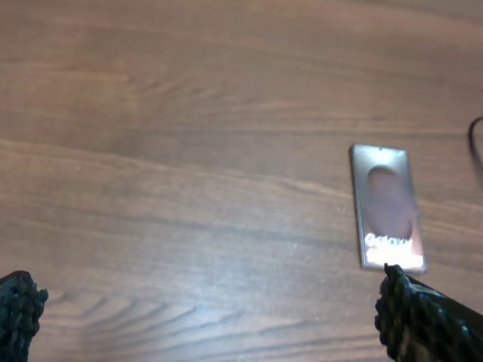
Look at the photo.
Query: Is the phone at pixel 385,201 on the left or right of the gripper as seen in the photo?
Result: Right
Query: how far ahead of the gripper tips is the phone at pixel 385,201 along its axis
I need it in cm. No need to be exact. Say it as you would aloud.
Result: Thirty-two centimetres
